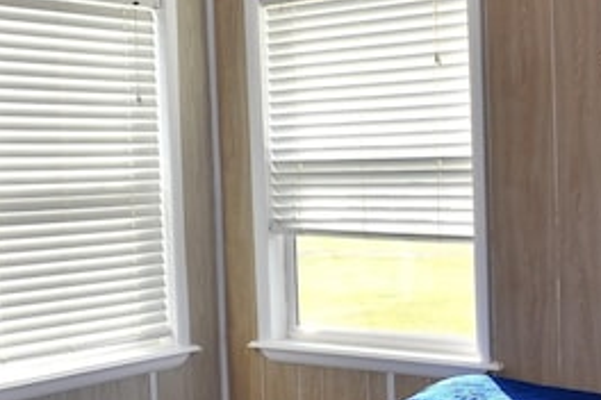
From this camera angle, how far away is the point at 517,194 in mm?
3961

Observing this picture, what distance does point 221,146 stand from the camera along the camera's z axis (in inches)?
188

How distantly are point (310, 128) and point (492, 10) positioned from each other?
2.86 feet

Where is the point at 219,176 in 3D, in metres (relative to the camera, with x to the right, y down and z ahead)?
(-0.32, -0.09, 4.78)

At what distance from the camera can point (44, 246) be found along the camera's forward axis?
13.5ft

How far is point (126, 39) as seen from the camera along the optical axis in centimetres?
444

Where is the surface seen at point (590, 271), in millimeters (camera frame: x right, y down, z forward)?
(932, 230, 3793)

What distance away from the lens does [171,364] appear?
14.8 feet

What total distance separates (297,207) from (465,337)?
85 centimetres

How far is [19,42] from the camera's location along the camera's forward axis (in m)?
4.06

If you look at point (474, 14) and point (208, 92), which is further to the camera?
point (208, 92)

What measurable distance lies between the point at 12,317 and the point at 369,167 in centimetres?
138

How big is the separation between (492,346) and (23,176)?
1.69 meters

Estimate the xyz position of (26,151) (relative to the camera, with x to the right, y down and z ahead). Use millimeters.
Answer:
(-930, -165, 4063)

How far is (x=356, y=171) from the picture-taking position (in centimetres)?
441

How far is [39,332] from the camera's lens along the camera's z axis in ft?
13.4

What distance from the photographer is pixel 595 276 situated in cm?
378

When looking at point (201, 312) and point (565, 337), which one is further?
point (201, 312)

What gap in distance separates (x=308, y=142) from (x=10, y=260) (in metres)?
1.21

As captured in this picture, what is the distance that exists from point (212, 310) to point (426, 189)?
1077 millimetres

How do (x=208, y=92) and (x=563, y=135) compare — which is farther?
(x=208, y=92)
